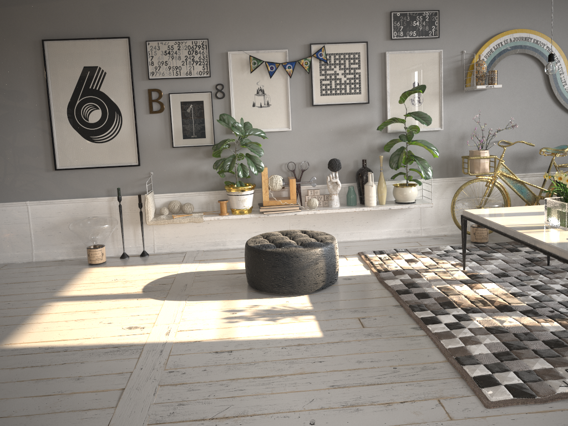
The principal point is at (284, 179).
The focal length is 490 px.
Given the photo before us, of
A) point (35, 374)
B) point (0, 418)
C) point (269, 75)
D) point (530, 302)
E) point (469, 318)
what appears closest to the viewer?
point (0, 418)

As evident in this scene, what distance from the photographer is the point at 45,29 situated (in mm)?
4628

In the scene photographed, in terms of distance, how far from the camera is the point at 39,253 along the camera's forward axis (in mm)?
4846

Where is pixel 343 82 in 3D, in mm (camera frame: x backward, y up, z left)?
(-4883, 961, -593)

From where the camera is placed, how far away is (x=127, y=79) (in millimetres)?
4714

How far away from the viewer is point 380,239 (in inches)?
199

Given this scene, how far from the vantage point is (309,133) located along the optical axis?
494cm

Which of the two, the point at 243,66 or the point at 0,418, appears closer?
the point at 0,418

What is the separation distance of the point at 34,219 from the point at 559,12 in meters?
5.66

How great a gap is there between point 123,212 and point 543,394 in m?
3.91

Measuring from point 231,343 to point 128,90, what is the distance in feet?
9.44

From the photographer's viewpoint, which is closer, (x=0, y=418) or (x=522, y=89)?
(x=0, y=418)

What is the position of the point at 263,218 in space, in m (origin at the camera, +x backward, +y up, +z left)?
(-5.00, -0.40, 0.21)

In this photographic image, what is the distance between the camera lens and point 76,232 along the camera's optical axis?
4.44 metres

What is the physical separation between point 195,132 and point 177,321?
216 centimetres

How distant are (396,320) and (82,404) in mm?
1812

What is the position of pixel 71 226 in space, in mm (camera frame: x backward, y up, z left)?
(-4457, -428, 1927)

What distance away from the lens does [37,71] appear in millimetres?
4665

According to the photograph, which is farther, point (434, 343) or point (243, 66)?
point (243, 66)

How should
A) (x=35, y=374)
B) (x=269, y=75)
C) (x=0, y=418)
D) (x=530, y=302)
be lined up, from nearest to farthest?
(x=0, y=418) → (x=35, y=374) → (x=530, y=302) → (x=269, y=75)

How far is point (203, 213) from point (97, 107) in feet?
4.72

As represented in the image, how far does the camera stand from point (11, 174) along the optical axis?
475 cm

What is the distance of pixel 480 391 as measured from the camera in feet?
7.24
